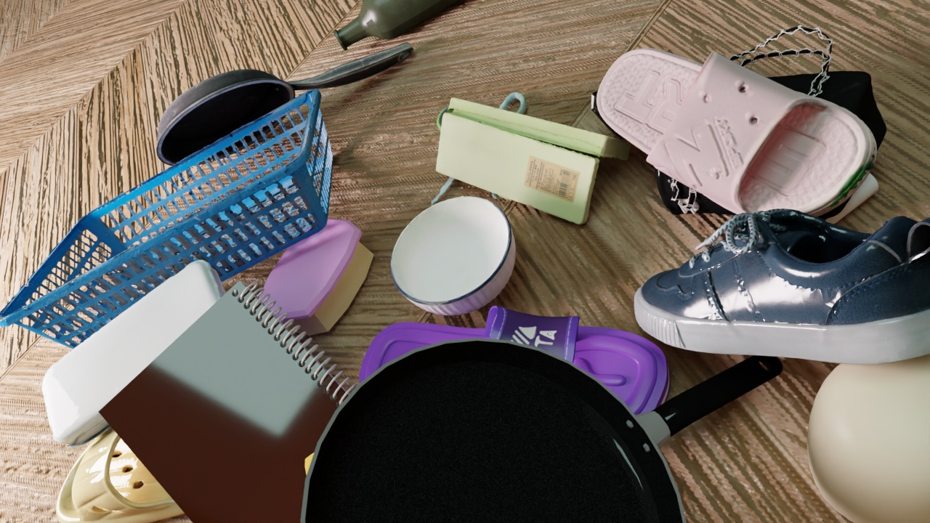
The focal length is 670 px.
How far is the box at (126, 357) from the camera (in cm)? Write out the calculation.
Edge pixels: (215, 269), (51, 434)
Physical size across the line of sight: about 22.3 cm
Size in pixels = sqrt((215 - 51)^2 + (434 - 269)^2) = 233 px
Distance = focal length * physical size / size in pixels = 670 * 22.3 / 233 = 64.1 cm
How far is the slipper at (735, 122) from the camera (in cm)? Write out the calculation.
Edge pixels: (601, 82), (860, 193)
Physical size across the line of sight: about 21.1 cm
Size in pixels = sqrt((860 - 601)^2 + (193 - 82)^2) = 282 px
Distance = focal length * physical size / size in pixels = 670 * 21.1 / 282 = 50.1 cm
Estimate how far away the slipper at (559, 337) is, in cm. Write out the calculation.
Edge pixels: (372, 341), (669, 376)
Physical size across the line of sight: about 24.1 cm
Size in pixels = sqrt((669 - 372)^2 + (376 - 341)^2) = 299 px
Distance = focal length * physical size / size in pixels = 670 * 24.1 / 299 = 54.0 cm
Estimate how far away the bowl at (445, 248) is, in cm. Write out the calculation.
Edge pixels: (390, 257), (515, 257)
Physical size across the line of sight: about 11.7 cm
Size in pixels = 515 - 390 = 125 px
Distance = focal length * physical size / size in pixels = 670 * 11.7 / 125 = 62.7 cm
